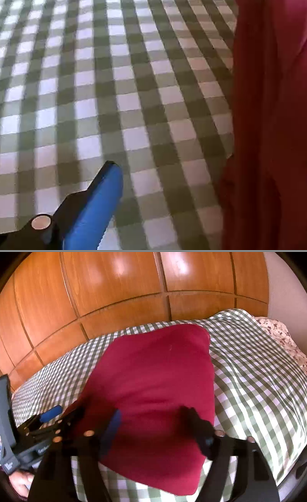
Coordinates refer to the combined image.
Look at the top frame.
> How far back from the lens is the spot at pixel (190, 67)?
Roughly 21.8 centimeters.
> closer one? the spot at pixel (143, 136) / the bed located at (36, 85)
The spot at pixel (143, 136).
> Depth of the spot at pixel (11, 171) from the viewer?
Roughly 16.0 centimeters.
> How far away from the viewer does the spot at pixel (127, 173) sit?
Roughly 16.1 centimeters.
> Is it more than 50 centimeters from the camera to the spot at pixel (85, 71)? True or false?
False.
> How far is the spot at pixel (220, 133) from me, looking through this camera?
Roughly 17.7 centimeters.
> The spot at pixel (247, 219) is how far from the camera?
Roughly 12.2 centimeters.
